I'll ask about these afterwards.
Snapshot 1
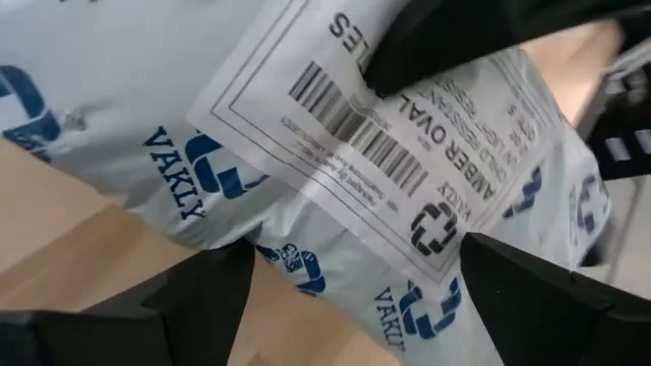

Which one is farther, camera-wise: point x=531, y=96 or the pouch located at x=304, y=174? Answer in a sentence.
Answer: Between the pouch located at x=304, y=174 and point x=531, y=96, the one that lies farther from the camera is point x=531, y=96.
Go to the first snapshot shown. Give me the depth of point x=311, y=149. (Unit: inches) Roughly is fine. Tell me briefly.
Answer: The depth of point x=311, y=149 is 3 in.
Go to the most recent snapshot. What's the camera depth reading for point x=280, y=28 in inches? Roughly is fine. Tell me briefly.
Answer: The distance from the camera to point x=280, y=28 is 3 in.
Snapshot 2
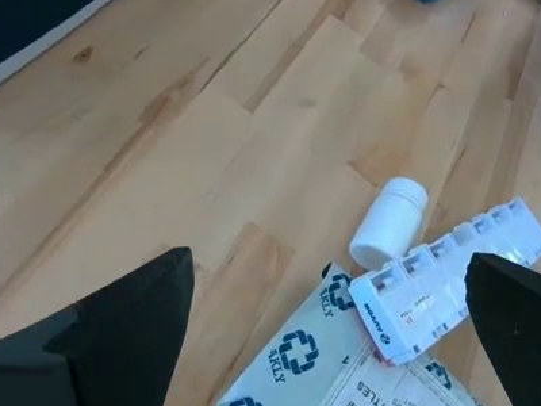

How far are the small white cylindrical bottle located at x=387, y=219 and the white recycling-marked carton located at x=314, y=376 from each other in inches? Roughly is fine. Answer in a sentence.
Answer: The straight-line distance between the small white cylindrical bottle located at x=387, y=219 and the white recycling-marked carton located at x=314, y=376 is 5 in.
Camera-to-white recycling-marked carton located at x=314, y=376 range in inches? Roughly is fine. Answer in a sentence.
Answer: The white recycling-marked carton located at x=314, y=376 has a depth from the camera of 10 in.
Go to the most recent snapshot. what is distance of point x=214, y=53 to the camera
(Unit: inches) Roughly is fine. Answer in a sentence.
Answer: From where the picture was taken, point x=214, y=53 is about 15 in away.
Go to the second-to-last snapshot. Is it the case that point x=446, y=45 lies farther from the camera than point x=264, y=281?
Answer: Nope
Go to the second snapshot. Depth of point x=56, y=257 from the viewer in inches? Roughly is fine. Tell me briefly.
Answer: The range from the camera to point x=56, y=257 is 11 in.
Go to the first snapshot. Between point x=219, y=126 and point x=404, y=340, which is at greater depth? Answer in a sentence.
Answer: Of point x=219, y=126 and point x=404, y=340, the one sitting further away is point x=404, y=340.
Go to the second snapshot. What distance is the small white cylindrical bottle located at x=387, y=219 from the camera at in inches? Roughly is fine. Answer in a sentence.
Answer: Relative to the camera, the small white cylindrical bottle located at x=387, y=219 sits at a depth of 13 in.
